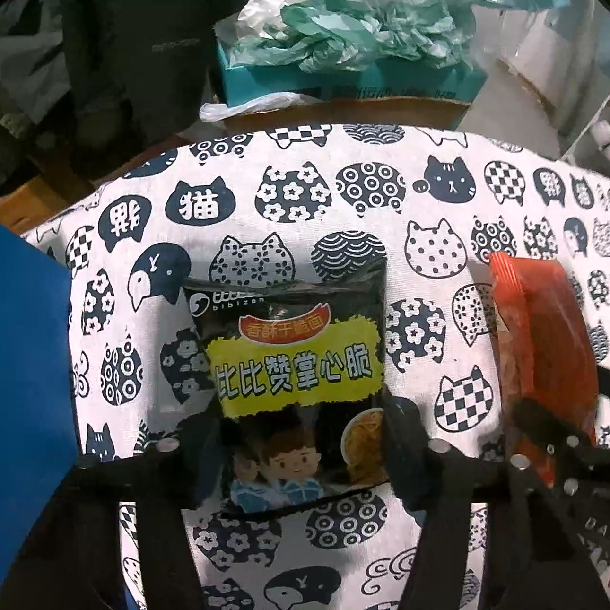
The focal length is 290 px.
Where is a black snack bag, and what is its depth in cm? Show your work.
Pixel: (294, 352)
Edges: (219, 397), (383, 379)
Span in the image = sqrt((383 - 219)**2 + (397 - 379)**2) = 165 px
Real span ~ 5.8 cm
Depth = focal length * real span / span in the image = 290 * 5.8 / 165 = 10.2 cm
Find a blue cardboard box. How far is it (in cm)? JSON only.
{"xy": [388, 77], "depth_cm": 23.0}
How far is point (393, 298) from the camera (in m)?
0.145
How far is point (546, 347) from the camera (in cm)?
11.0
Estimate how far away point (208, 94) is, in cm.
24.2
